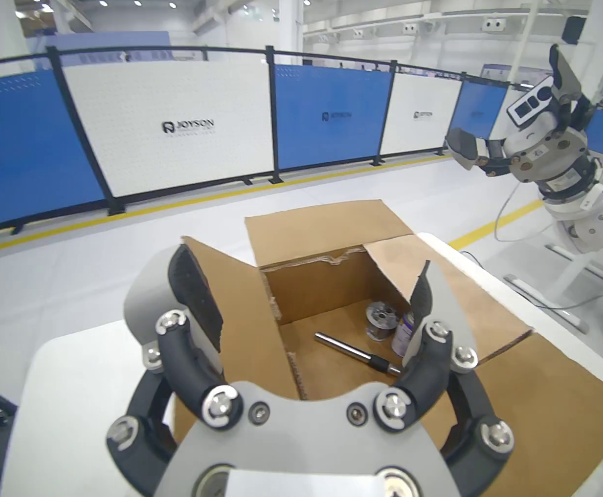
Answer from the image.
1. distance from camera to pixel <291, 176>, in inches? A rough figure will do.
105 inches
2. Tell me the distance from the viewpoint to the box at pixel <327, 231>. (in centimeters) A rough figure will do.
43 centimeters
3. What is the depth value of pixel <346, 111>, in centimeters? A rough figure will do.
251 centimeters
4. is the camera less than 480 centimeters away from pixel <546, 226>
yes
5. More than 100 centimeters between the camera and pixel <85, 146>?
yes
